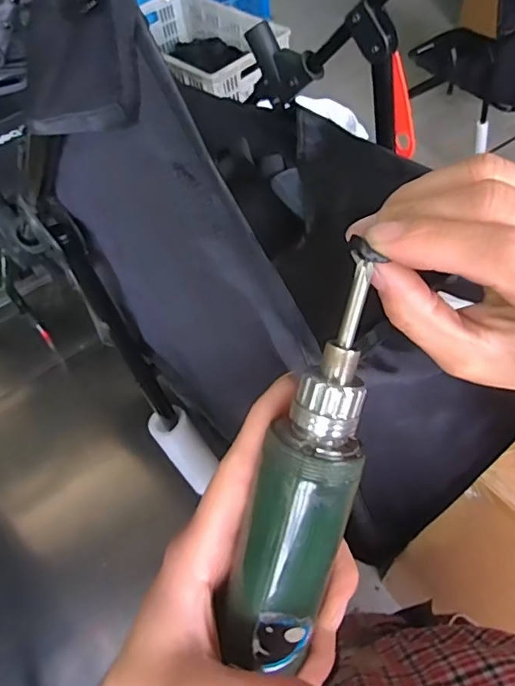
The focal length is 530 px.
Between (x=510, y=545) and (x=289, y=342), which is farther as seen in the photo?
(x=510, y=545)

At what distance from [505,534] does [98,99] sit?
69.6 centimetres

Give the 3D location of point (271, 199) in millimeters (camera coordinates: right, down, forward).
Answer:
(16, -155, 574)

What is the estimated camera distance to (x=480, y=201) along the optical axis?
6.42 inches

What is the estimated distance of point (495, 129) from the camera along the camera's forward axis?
7.619 ft

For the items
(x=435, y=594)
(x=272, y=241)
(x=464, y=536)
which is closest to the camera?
(x=272, y=241)

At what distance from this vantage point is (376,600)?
1314 mm

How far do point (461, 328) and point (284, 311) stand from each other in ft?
0.310

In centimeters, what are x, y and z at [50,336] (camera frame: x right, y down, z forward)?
(-37.7, -1.1, 98.3)

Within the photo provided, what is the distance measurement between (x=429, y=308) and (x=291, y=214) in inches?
15.22

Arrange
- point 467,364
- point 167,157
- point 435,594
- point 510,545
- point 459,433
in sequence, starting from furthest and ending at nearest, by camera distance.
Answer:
point 435,594 > point 510,545 > point 459,433 > point 167,157 > point 467,364

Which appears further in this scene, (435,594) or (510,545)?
(435,594)

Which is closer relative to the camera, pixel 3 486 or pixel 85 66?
pixel 85 66

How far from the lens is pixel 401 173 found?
1.895ft

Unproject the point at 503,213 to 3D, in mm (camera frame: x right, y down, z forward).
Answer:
(76, -40, 161)

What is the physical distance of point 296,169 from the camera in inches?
23.84

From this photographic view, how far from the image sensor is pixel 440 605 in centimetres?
97.6

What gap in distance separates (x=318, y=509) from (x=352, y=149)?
52.8 centimetres

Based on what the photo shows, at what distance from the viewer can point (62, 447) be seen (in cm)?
86.7

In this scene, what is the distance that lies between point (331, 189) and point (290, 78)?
0.163 metres

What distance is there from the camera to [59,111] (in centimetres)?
24.1

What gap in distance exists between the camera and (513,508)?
0.630 m

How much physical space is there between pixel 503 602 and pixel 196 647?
0.768 m
